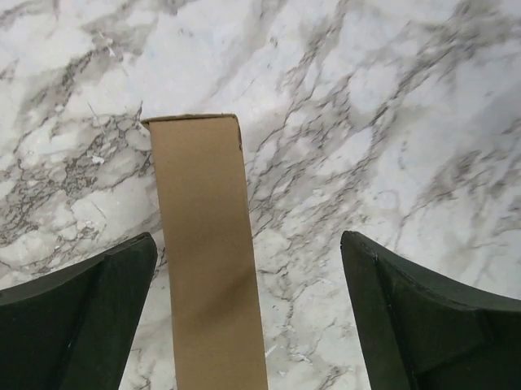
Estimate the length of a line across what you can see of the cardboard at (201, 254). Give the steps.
Physical span ~ 4.8 cm
Endpoints: (167, 259), (252, 248)
Apparent span = sqrt((252 - 167)**2 + (259 - 248)**2) = 86 px
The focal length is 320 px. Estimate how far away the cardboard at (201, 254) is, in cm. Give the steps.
Distance = focal length * physical span / apparent span = 320 * 4.8 / 86 = 17.9 cm
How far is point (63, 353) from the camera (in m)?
0.080
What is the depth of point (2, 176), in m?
0.233
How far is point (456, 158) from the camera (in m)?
0.352
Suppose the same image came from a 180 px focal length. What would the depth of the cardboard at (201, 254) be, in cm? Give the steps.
Distance = focal length * physical span / apparent span = 180 * 4.8 / 86 = 10.0 cm
